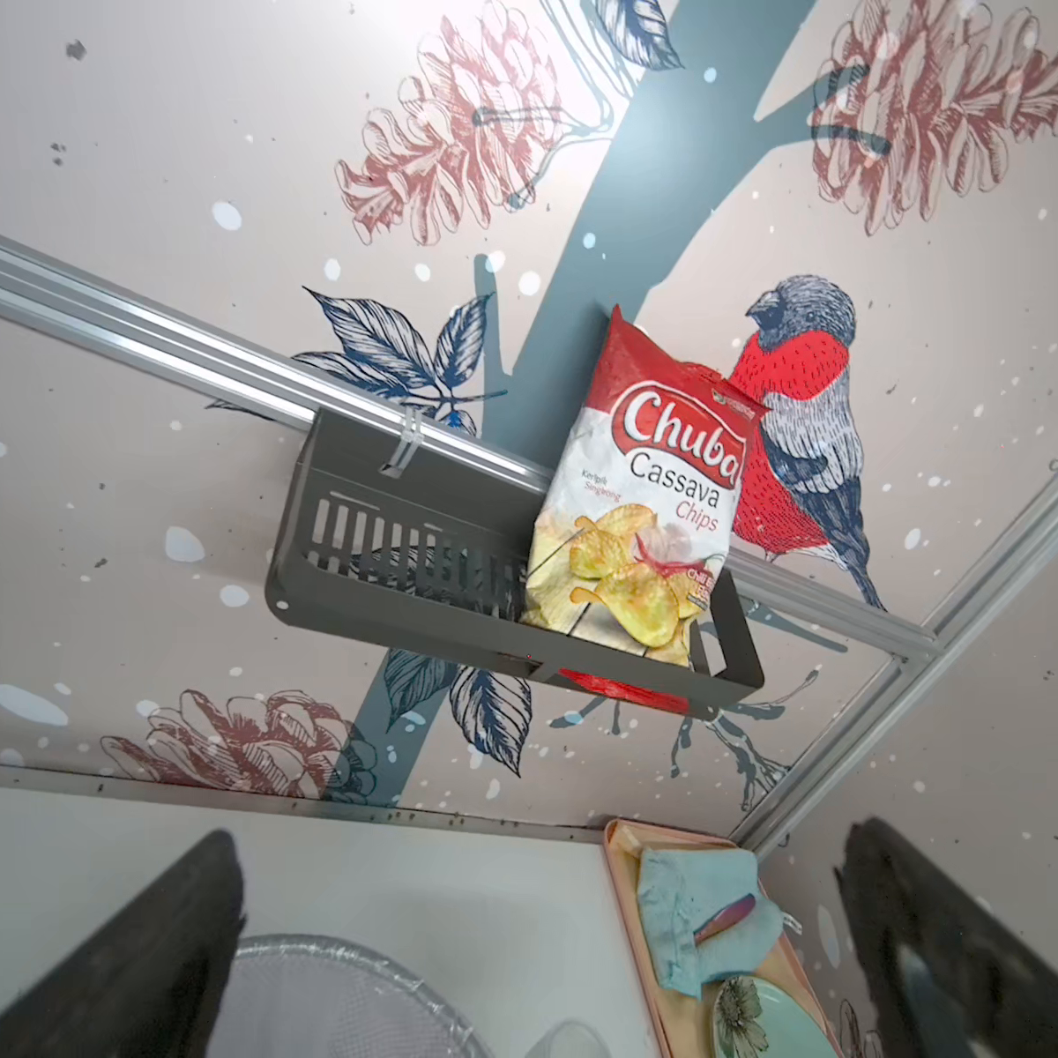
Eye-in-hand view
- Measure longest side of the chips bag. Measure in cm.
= 22.5
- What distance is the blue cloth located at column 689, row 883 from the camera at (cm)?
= 78.4
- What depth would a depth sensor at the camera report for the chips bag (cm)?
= 47.1
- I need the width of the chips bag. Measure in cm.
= 15.5
